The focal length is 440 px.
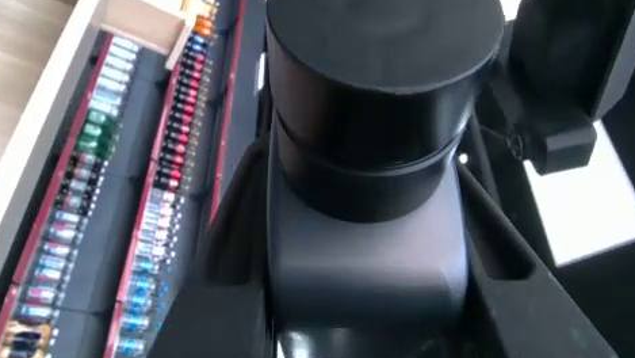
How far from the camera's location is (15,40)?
2.622 ft

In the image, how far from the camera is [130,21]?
96.8cm

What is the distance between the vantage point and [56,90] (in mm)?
631

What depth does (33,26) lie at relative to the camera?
83.4cm
